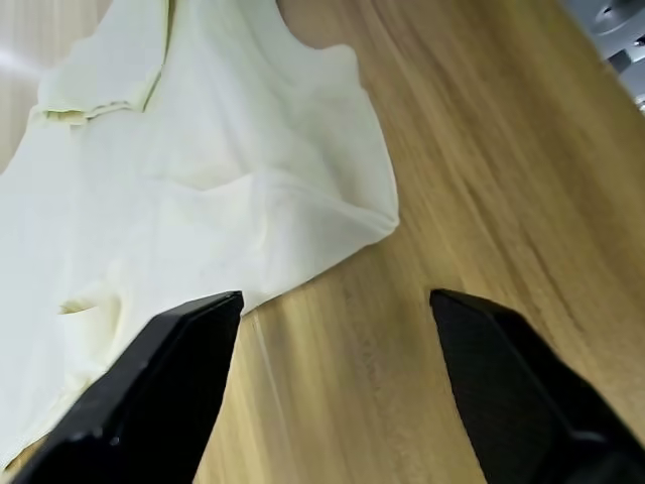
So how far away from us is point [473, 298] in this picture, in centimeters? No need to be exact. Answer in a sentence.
Measured from the camera, point [473, 298] is 9 centimeters away.
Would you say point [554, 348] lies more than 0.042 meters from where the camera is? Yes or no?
yes
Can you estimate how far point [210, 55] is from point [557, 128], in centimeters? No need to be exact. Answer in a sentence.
The distance separating point [557, 128] and point [210, 55] is roughly 15 centimeters.
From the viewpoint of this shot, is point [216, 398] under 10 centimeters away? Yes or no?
yes
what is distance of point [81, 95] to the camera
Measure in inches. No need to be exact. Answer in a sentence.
In camera coordinates, point [81, 95] has a depth of 9 inches.
